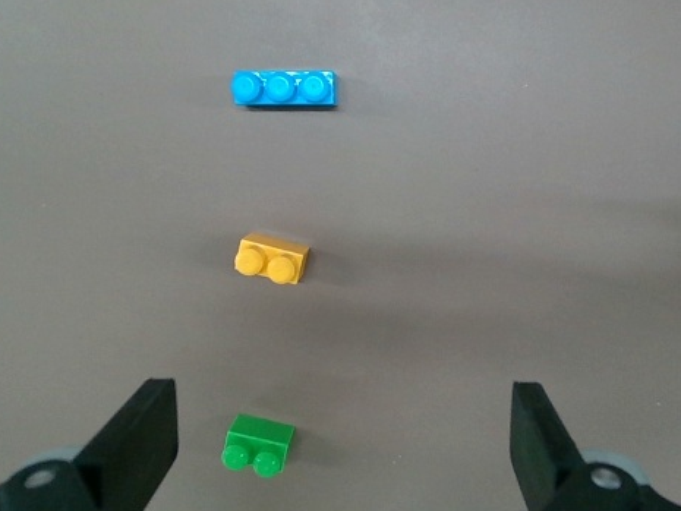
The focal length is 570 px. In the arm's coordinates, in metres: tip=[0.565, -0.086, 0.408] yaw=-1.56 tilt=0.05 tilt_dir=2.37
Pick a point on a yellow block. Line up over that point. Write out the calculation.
Yellow block: at (268, 256)
Where the gripper would land: (386, 189)
Error right in the image ≈ -0.114 m
Error up in the image ≈ -0.056 m
Image right, in the arm's axes = (cos(yaw), sin(yaw)) = (cos(-1.56), sin(-1.56)) = (0.011, -1.000)
Image up, in the arm's axes = (-sin(yaw), cos(yaw)) = (1.000, 0.011)
Move = error right · image right + error up · image up = -0.114 · (0.011, -1.000) + (-0.056) · (1.000, 0.011) = (-0.057, 0.113) m
New position = tip + move = (0.565, -0.086) + (-0.057, 0.113) = (0.508, 0.027) m
Distance to move = √((-0.057)² + 0.113²) = 0.127 m
Lined up before the move (within 0.02 m)? 0.127 ≥ 0.02, so no
